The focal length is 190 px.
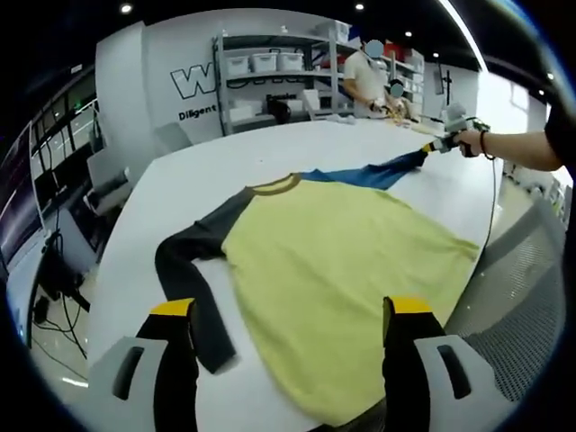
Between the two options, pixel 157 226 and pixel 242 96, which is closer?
pixel 157 226

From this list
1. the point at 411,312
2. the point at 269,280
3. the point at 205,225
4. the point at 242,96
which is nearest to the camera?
the point at 411,312

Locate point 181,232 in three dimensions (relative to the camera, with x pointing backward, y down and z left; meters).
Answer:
(-0.310, 0.031, 0.204)

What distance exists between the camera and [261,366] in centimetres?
14.5

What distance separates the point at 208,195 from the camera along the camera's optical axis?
0.430 metres

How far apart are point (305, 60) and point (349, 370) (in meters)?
3.485

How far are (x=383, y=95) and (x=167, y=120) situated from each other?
2.549m

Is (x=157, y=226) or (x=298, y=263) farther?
(x=157, y=226)

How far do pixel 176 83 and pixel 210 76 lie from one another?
47.0 centimetres

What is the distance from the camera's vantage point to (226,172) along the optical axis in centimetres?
53.7

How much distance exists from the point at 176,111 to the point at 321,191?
101.36 inches

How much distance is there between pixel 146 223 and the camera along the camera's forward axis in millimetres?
356

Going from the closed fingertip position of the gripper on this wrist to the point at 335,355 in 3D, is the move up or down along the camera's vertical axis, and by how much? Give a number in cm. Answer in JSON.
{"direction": "down", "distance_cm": 8.8}

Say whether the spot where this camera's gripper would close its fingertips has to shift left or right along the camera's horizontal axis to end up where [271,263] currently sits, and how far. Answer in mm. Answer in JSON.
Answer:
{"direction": "left", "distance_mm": 25}

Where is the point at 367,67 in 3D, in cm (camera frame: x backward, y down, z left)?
(-119.8, -129.4, -66.2)

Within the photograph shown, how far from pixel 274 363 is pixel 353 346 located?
0.268ft

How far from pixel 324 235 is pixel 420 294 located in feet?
0.560

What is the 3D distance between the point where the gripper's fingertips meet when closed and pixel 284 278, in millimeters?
113

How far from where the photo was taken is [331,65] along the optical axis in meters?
1.985

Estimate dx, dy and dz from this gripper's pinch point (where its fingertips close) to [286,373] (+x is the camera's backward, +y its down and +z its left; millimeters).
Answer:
(-14, 101, 3)

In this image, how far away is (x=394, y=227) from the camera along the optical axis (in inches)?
11.64

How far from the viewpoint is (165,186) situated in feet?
1.684

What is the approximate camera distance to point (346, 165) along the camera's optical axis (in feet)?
1.715

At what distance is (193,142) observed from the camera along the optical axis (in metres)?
2.246

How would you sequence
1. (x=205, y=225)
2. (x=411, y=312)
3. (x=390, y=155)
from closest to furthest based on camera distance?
(x=411, y=312) → (x=205, y=225) → (x=390, y=155)

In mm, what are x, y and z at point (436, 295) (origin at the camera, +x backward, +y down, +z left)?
(-182, 105, -190)

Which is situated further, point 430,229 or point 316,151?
point 316,151
